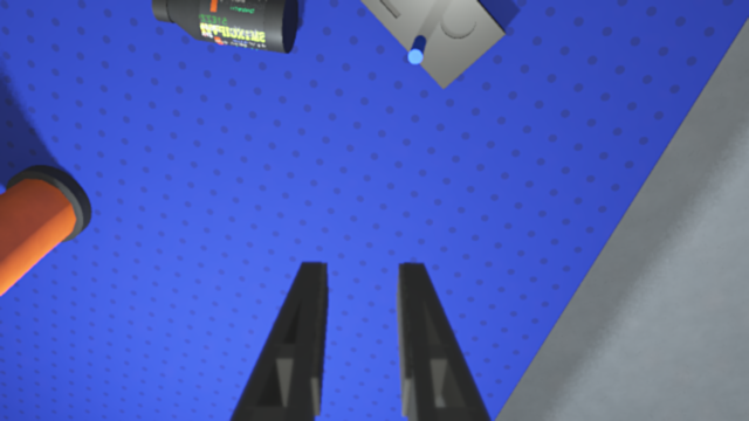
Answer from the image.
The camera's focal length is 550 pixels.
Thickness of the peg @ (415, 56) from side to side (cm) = 1.1
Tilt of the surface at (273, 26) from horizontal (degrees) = 0
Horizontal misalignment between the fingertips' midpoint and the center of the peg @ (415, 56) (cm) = 2.5
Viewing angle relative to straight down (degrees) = 30
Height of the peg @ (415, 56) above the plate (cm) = 5.6
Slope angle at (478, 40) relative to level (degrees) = 0
